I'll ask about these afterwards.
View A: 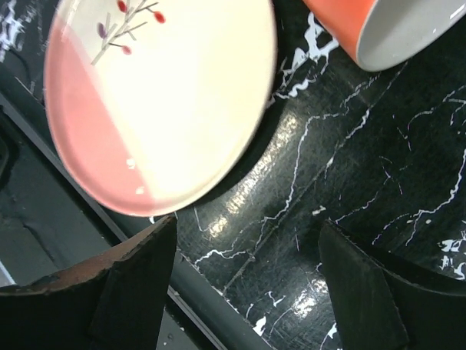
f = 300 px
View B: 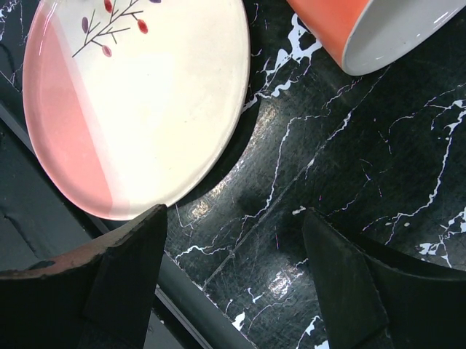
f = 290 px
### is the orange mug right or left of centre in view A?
right

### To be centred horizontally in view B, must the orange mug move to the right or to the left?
left

